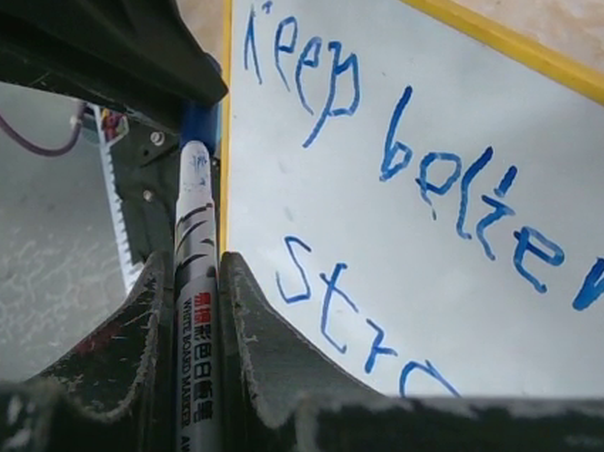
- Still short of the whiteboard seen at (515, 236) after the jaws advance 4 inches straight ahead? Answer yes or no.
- No.
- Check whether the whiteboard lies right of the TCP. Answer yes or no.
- Yes.
